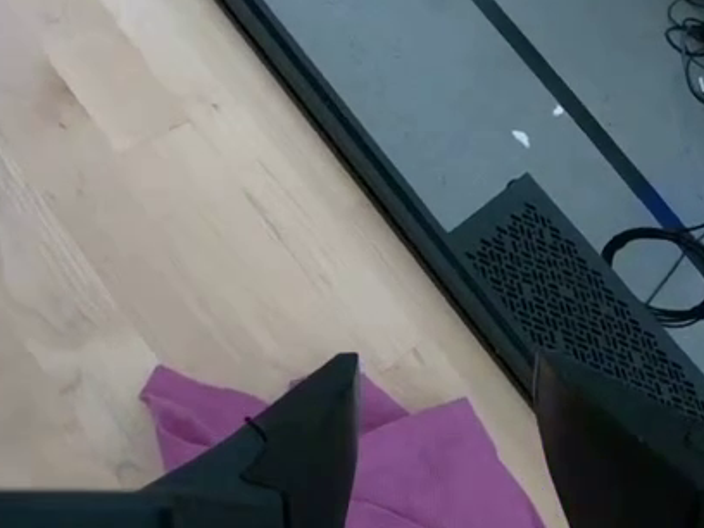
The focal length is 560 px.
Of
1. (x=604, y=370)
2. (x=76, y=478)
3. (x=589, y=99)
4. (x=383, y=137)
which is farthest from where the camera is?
(x=589, y=99)

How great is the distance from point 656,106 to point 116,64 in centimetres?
172.1

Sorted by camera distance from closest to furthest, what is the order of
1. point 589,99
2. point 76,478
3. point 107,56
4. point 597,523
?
1. point 597,523
2. point 76,478
3. point 107,56
4. point 589,99

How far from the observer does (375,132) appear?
1.391m

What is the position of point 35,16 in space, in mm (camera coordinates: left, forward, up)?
(191, 356, 150)

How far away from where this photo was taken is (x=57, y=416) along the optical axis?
0.283 meters

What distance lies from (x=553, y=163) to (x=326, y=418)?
154.1 cm

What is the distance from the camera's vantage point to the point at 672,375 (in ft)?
2.234

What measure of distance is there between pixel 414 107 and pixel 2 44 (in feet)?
3.915

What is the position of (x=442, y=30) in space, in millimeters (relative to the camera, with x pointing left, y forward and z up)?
(-257, 1567, 655)

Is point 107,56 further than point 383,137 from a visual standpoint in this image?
No

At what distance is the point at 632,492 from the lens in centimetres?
6.7

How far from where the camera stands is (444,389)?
328 mm

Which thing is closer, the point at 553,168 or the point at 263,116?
the point at 263,116

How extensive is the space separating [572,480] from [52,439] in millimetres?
269

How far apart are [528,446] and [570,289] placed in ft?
1.362

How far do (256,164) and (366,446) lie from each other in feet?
0.602

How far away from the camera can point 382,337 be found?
13.04 inches

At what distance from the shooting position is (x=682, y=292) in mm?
1409

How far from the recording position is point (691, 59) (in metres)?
1.760

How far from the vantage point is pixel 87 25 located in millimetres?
361

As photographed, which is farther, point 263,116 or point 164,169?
point 263,116

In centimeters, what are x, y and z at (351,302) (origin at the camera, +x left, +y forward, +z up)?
(0.0, 33.5, -2.3)
